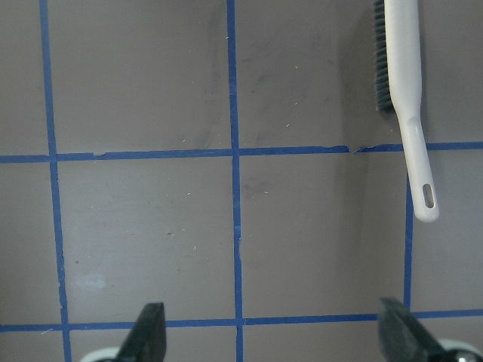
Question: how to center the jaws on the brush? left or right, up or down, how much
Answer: Right by 6.3 inches; up by 8.6 inches

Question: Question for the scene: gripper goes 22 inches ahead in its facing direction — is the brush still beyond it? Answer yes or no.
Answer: No

